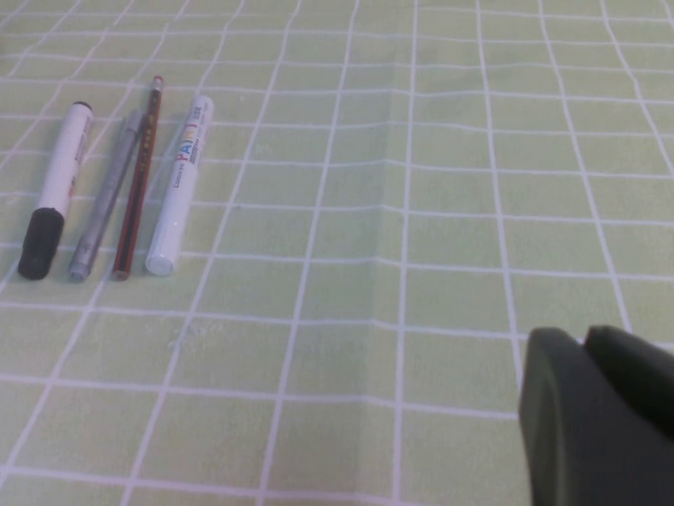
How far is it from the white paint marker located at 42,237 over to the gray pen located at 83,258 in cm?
2.6
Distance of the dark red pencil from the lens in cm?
30.7
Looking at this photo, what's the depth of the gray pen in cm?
30.8
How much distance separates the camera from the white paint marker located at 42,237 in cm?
31.5
